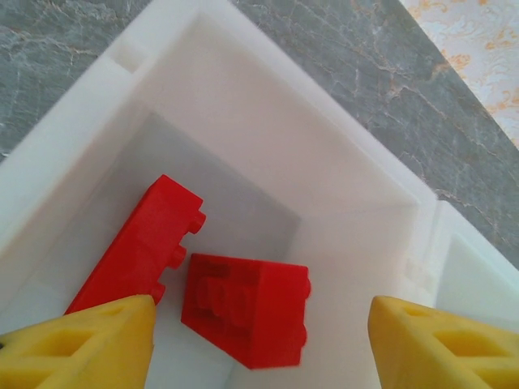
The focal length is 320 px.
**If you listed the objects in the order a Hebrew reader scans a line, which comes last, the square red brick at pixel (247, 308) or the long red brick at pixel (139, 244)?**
The long red brick.

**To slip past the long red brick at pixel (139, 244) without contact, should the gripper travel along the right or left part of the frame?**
Right.

